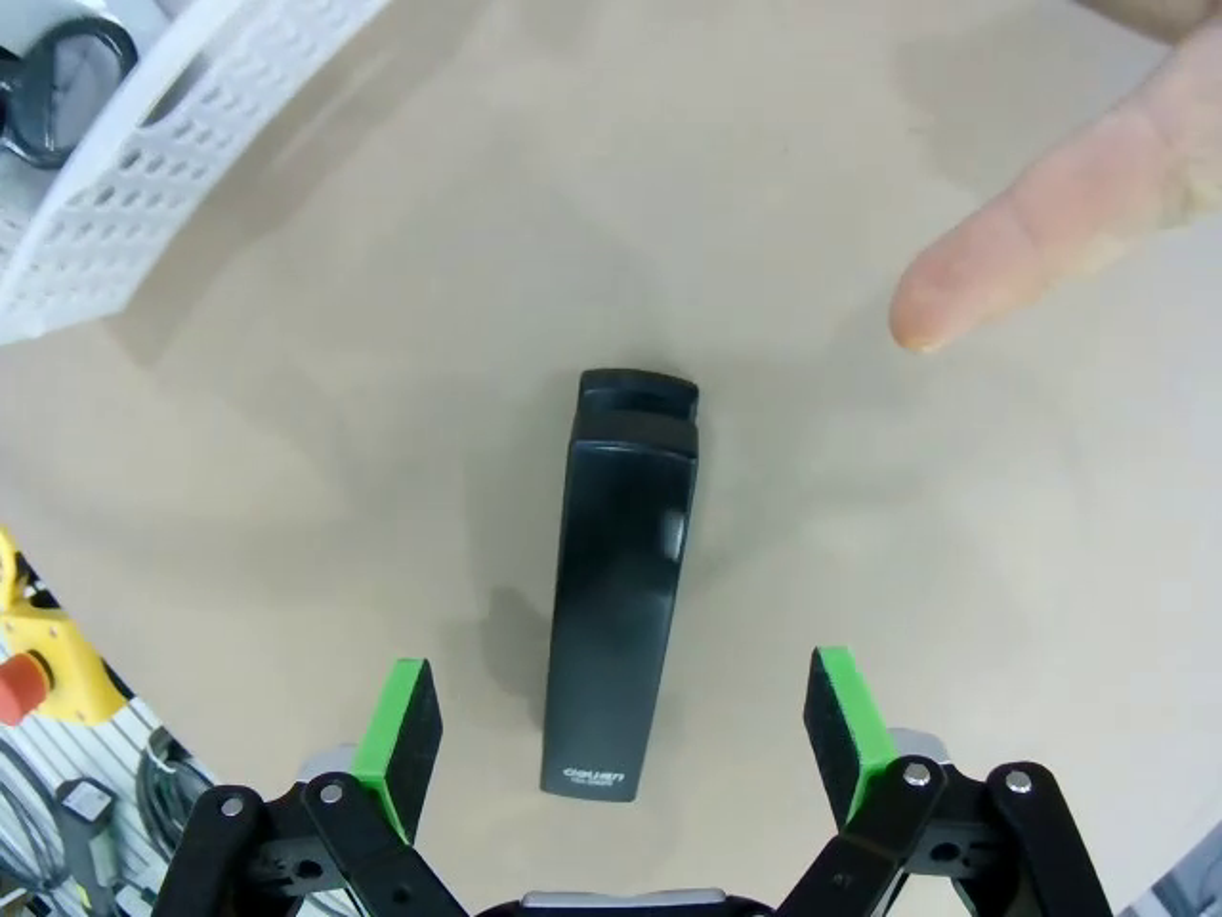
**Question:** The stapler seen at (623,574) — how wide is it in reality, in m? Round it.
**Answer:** The stapler seen at (623,574) has a width of 0.03m.

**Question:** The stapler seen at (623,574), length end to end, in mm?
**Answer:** Based on the photo, the length of the stapler seen at (623,574) is estimated at 118mm.

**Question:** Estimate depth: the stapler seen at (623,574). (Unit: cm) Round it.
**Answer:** In camera coordinates, the stapler seen at (623,574) has a depth of 15cm.

